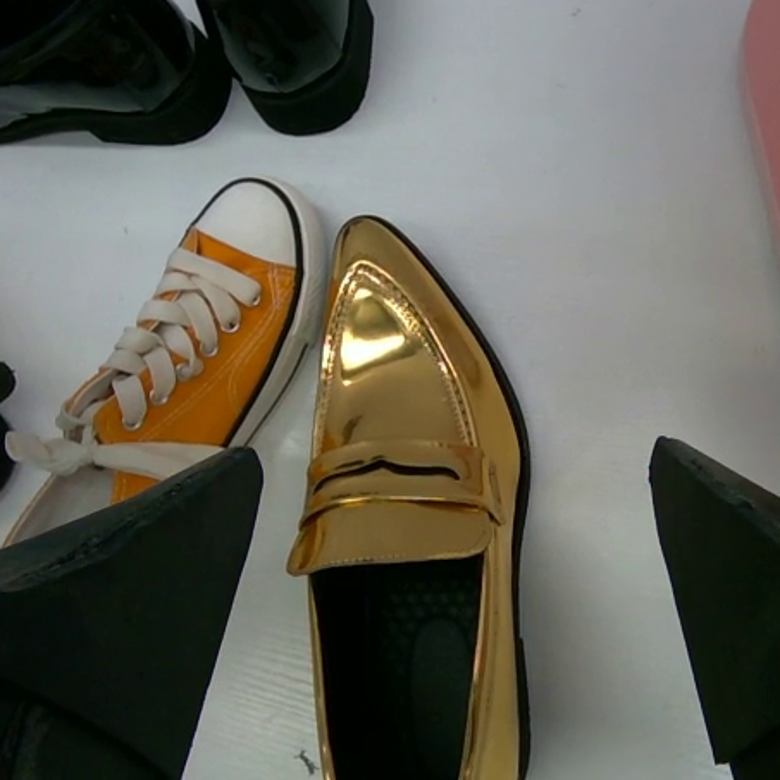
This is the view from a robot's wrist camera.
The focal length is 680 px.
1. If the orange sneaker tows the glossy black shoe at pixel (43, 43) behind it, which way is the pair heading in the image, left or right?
right
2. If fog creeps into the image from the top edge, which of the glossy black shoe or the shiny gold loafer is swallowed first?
the glossy black shoe
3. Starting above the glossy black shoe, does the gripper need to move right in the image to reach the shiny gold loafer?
yes
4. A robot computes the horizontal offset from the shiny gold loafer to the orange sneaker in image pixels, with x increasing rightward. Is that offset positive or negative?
negative
